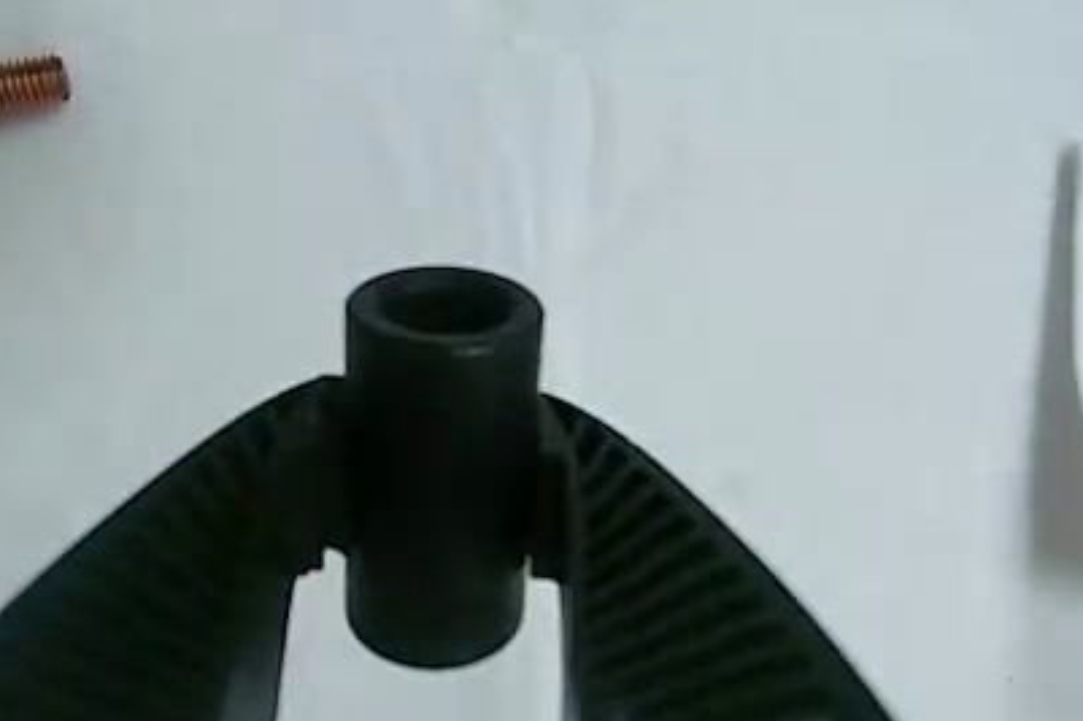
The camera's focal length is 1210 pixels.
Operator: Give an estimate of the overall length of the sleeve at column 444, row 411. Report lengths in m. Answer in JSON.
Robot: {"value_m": 0.042}
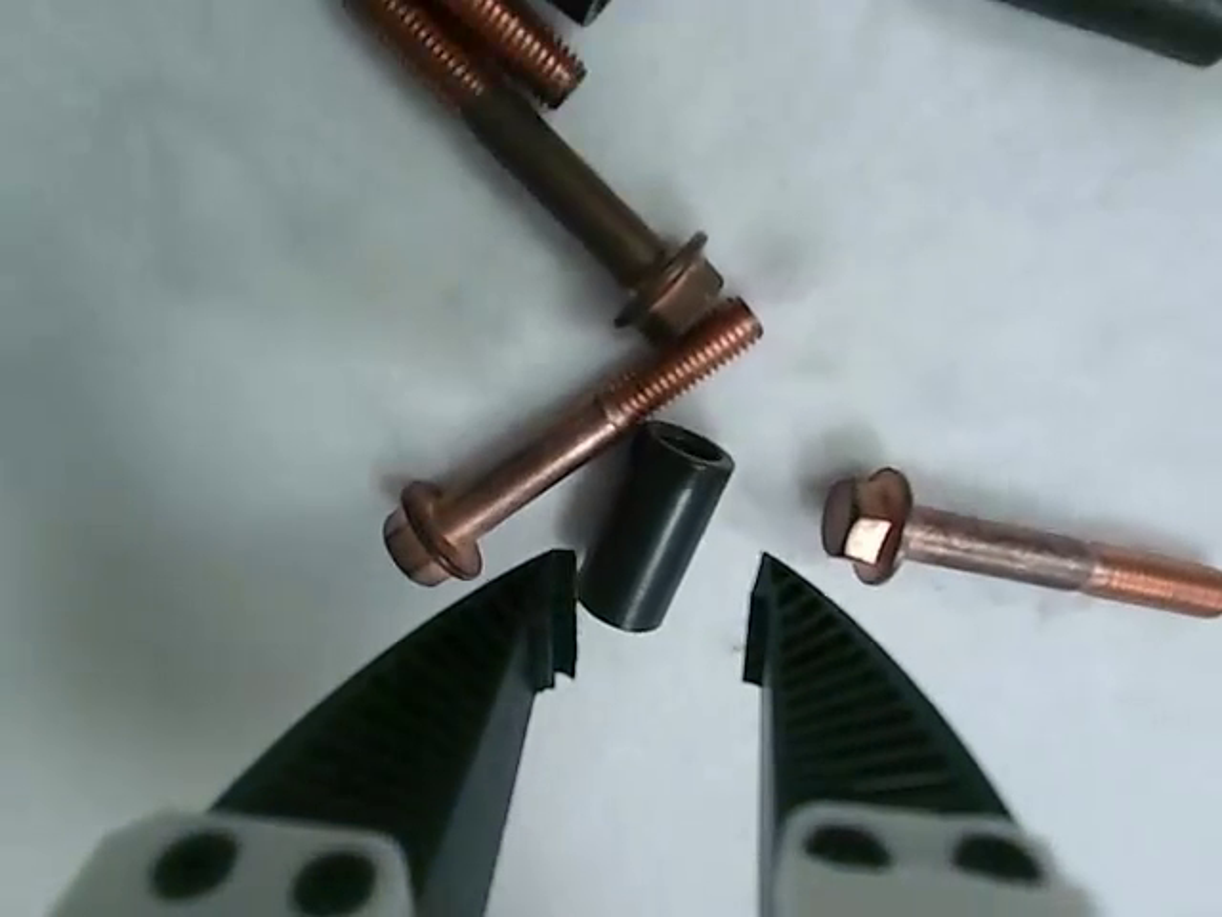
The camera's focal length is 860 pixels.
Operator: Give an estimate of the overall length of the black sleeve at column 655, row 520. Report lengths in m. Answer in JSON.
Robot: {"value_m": 0.036}
